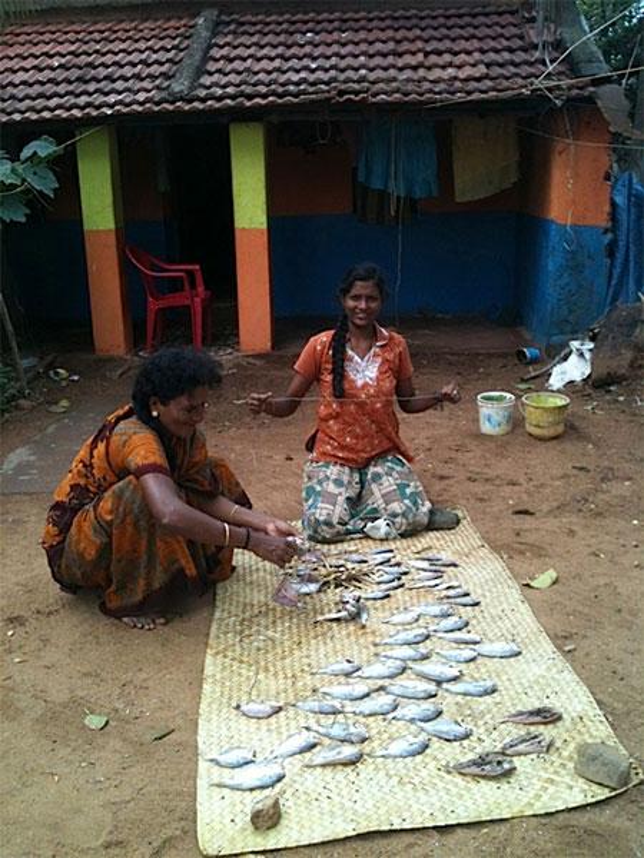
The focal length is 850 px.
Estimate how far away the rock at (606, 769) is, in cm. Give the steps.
Opposite edges: (574, 766), (632, 766)
Real size ≈ 18.3 cm
Size in the image = 632 - 574 = 58 px
Distance from the camera = focal length * real size / size in the image = 850 * 18.3 / 58 = 268.2 cm
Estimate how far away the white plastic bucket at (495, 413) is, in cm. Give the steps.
Opposite edges: (495, 391), (495, 436)
Real size ≈ 33.8 cm
Size in the image = 436 - 391 = 45 px
Distance from the camera = focal length * real size / size in the image = 850 * 33.8 / 45 = 638.4 cm
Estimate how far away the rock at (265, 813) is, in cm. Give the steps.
Opposite edges: (267, 796), (267, 830)
Real size ≈ 10.2 cm
Size in the image = 830 - 796 = 34 px
Distance from the camera = focal length * real size / size in the image = 850 * 10.2 / 34 = 255.0 cm
